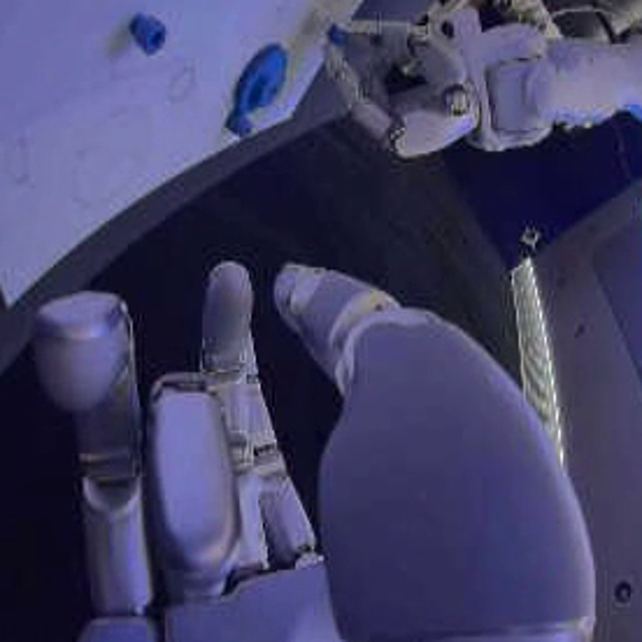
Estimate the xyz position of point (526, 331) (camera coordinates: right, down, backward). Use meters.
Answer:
(1.549, 0.017, -2.072)

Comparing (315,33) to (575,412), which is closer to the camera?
(315,33)

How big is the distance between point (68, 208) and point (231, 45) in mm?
147

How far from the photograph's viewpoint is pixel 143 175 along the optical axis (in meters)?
0.229

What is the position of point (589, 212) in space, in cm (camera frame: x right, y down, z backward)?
(220.9, -81.5, -202.0)

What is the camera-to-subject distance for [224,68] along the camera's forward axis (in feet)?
0.724

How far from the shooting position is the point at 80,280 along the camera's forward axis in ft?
0.805

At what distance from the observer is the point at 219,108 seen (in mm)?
263

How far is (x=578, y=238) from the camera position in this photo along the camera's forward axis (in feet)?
6.693

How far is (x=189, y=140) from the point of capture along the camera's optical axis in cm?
25.8

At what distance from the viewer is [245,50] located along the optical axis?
222 mm

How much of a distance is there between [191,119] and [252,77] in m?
0.059

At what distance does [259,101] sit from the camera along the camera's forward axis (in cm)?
27.6

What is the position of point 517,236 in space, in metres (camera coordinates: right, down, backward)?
(1.657, -0.630, -2.357)

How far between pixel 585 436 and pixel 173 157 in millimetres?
2039

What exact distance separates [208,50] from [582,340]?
2312mm

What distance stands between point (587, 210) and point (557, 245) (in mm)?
367

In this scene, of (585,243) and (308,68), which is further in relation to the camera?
(585,243)

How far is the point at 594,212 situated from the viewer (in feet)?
6.550

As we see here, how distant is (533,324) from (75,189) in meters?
2.574
